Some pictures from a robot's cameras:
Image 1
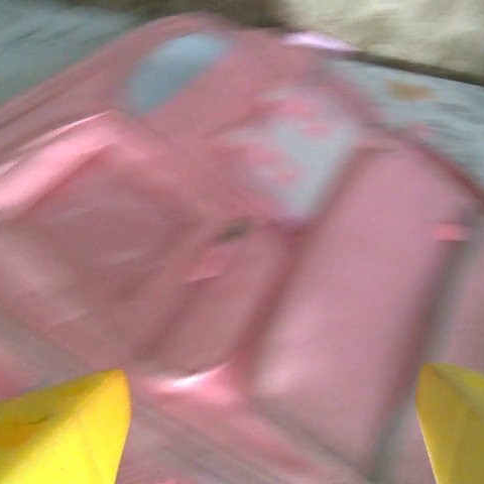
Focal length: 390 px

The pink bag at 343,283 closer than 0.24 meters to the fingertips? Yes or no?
Yes
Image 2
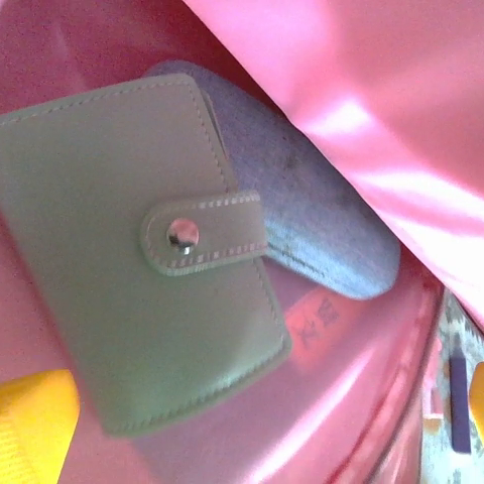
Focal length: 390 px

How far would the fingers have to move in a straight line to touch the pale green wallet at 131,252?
roughly 0.057 meters
